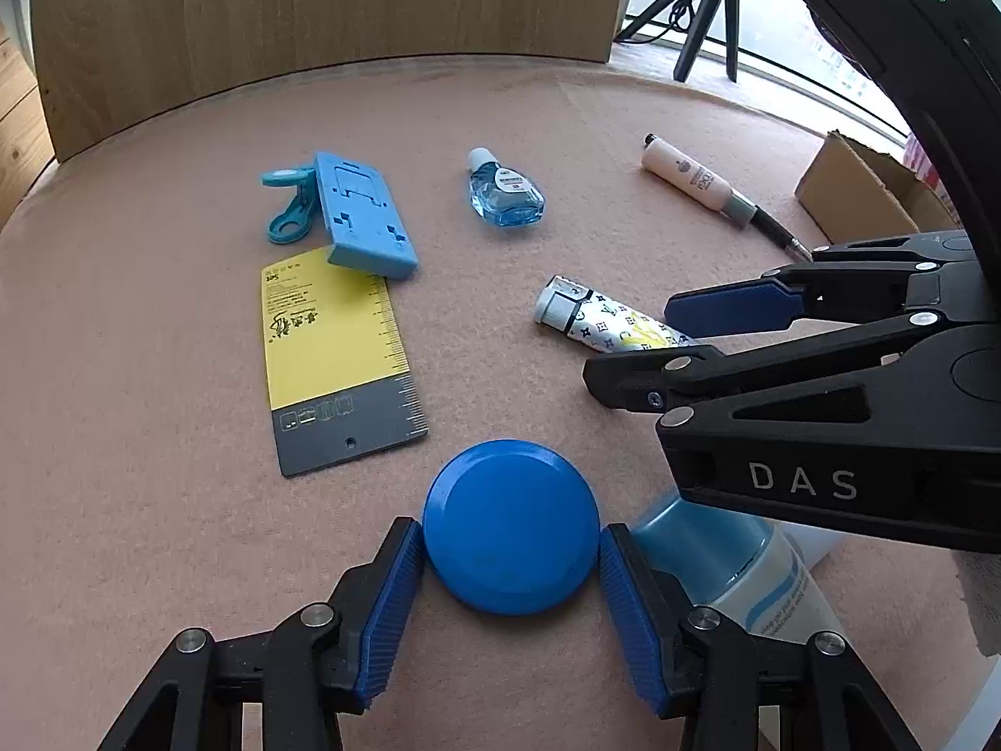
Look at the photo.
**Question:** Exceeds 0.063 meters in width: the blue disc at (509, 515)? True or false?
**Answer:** False

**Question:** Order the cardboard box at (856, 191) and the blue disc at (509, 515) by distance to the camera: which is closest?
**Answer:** The blue disc

